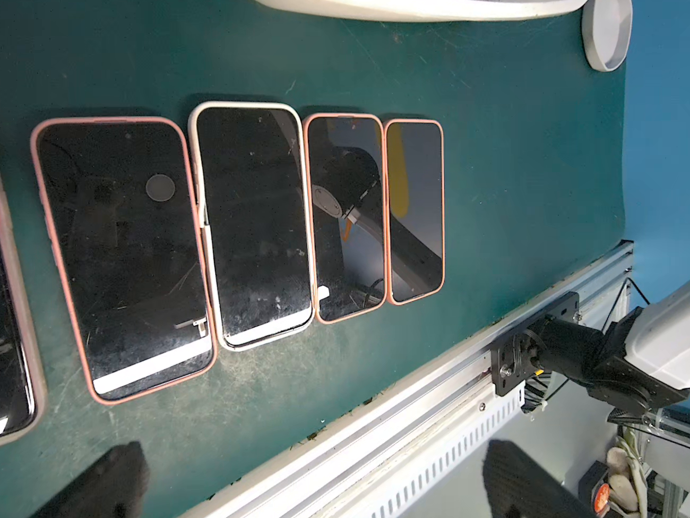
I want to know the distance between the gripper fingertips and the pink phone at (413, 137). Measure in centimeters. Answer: 26.7 centimetres.
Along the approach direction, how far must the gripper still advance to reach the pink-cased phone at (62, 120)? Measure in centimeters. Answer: 12.5 centimetres.
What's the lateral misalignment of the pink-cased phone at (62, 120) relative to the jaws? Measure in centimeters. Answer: Left by 12.9 centimetres.
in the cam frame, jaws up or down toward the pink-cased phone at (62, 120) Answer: Up.
